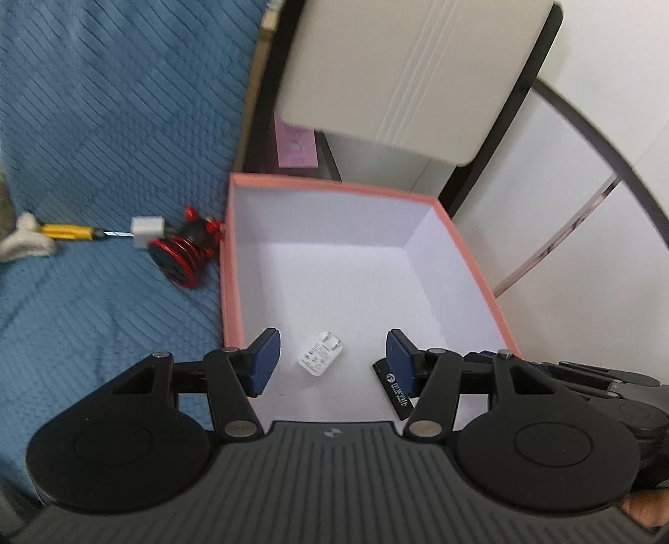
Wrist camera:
Depth to the white cushioned chair near (414, 71), please. Round it. Don't use digits.
=> thirty-one centimetres
What width must the gripper clear to close on the white charger near (319, 354)? Round it. Don't use digits.
=> three centimetres
how far is the white cushioned chair near (414, 71) from the red-and-black toy near (184, 255) in real life
Round it. Don't use digits.
=> thirty-four centimetres
What depth does the camera see the yellow screwdriver near (69, 231) at? Round it. Don't use digits.
=> thirty-two centimetres
depth of the blue quilted bedspread near (105, 126)
Round it. Don't use digits.
=> twenty-six centimetres
